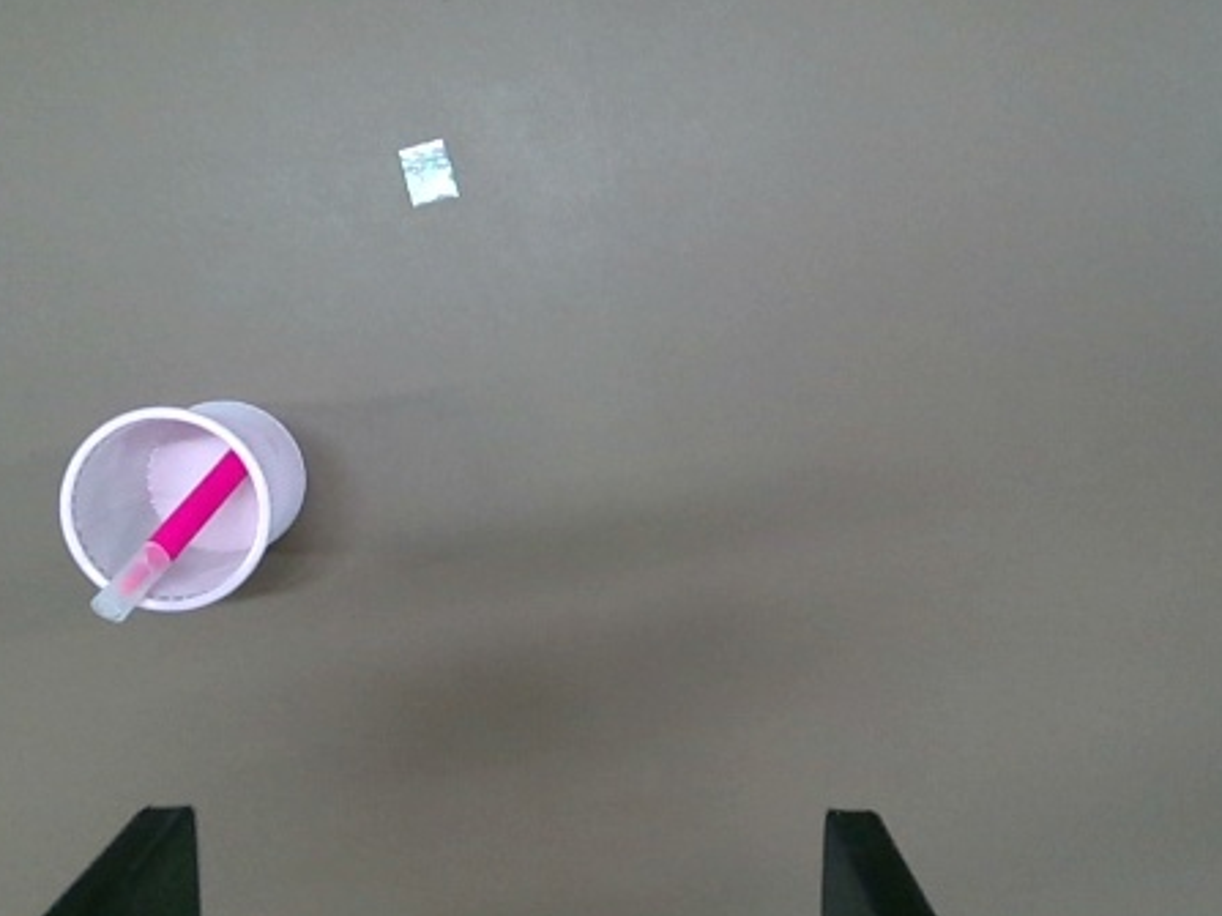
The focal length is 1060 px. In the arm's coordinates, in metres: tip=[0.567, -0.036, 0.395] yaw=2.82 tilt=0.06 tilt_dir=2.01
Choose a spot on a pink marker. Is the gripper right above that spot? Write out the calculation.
Pink marker: pixel (127, 586)
Where the gripper would land: (529, 449)
Gap right in the image ≈ -0.174 m
Gap up in the image ≈ -0.039 m
Image right, in the arm's axes = (cos(yaw), sin(yaw)) = (cos(2.82), sin(2.82)) = (-0.949, 0.316)
Image up, in the arm's axes = (-sin(yaw), cos(yaw)) = (-0.316, -0.949)
Move = gap right × image right + gap up × image up = -0.174 × (-0.949, 0.316) + (-0.039) × (-0.316, -0.949) = (0.177, -0.018) m
New position = tip + move = (0.567, -0.036) + (0.177, -0.018) = (0.744, -0.054) m
Length of the move = √(0.177² + (-0.018)²) = 0.178 m
Lined up (within 0.02 m)? 0.178 ≥ 0.02, so no
